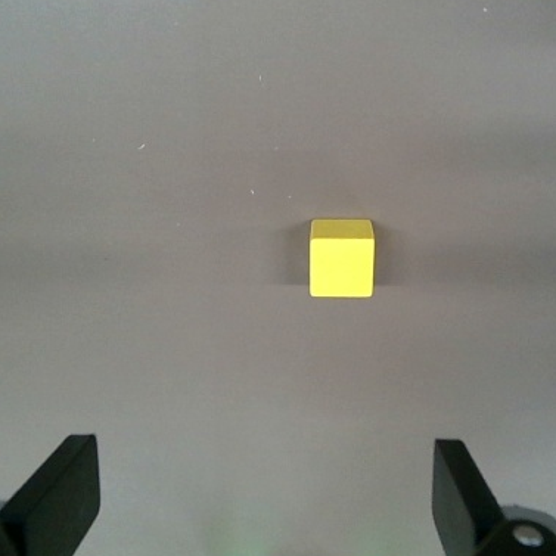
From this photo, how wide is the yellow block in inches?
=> Approximately 1.9 inches.
